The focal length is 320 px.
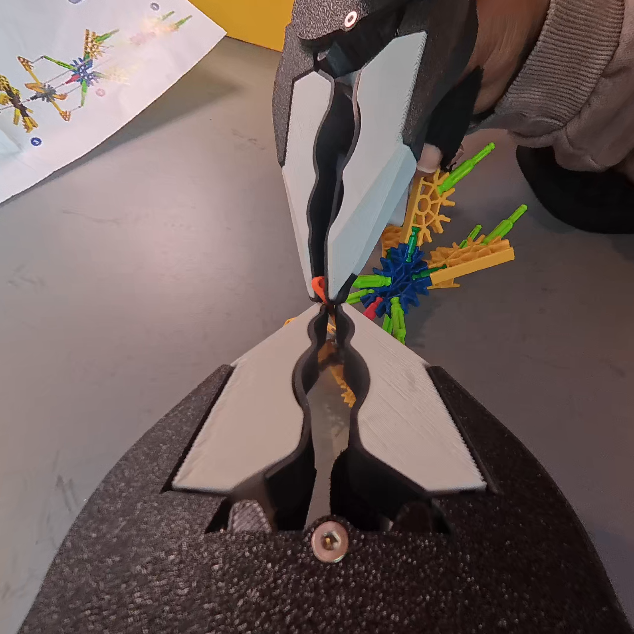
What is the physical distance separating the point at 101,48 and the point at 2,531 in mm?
337

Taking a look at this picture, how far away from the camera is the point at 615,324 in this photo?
21.7 cm

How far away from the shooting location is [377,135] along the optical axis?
0.127 m

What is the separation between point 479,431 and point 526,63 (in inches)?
8.12

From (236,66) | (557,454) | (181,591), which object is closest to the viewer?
(181,591)

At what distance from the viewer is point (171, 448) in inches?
2.83

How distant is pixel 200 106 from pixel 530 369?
0.342 m

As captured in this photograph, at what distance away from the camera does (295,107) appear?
15.6cm

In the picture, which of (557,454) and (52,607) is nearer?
(52,607)

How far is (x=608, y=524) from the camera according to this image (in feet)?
0.507

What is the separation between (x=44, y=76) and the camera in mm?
268

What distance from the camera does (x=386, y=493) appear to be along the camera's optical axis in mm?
66

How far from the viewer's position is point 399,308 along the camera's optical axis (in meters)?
0.156

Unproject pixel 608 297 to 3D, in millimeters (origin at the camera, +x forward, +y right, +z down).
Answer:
(229, 220, -13)

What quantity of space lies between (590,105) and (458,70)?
0.466 ft

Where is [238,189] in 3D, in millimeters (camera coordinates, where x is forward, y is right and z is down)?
(260, -59, -96)

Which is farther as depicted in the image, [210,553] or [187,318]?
[187,318]

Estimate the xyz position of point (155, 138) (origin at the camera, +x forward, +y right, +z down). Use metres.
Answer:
(0.281, -0.129, -0.142)

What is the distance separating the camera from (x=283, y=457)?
0.068 metres

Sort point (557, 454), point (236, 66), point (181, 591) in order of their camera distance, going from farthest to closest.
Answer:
point (236, 66), point (557, 454), point (181, 591)

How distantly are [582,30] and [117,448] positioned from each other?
0.320 m

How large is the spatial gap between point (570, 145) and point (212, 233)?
0.249m

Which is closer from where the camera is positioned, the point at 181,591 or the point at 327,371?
the point at 181,591
